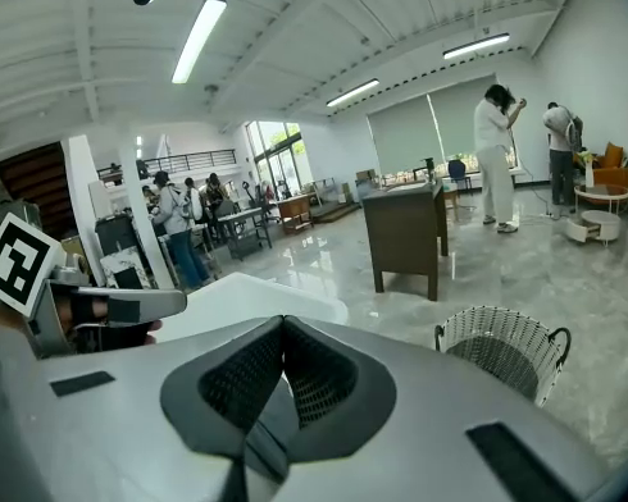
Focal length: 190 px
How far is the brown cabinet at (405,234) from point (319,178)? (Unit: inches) Around 183.2 inches, point to point.
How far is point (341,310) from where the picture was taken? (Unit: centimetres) Its depth is about 55.2 centimetres.
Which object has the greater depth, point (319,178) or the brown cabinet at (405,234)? I'd go with point (319,178).
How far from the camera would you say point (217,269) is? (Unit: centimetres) Close to 278.7 centimetres.
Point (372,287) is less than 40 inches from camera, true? no
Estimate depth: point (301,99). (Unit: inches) Roughly 134.8 inches from the viewpoint.
